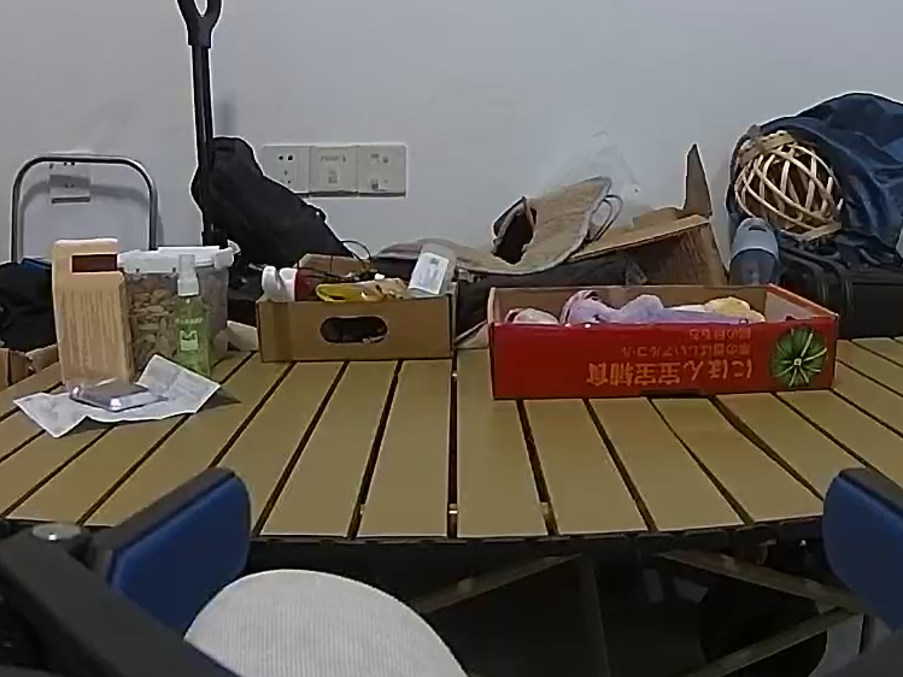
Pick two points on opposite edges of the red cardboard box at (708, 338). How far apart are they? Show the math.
Actual size ≈ 32.4 cm
Opposite edges: (489, 344), (836, 336)
Size in the image = sqrt((836 - 489)^2 + (344 - 336)^2) = 347 px
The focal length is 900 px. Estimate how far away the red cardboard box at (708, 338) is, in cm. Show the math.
Depth = focal length * actual size / size in the image = 900 * 32.4 / 347 = 84.0 cm
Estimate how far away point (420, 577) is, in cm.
59.0
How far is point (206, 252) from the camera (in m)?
0.952
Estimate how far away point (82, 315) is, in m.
0.825
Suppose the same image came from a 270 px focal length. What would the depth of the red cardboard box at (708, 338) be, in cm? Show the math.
Depth = focal length * actual size / size in the image = 270 * 32.4 / 347 = 25.2 cm
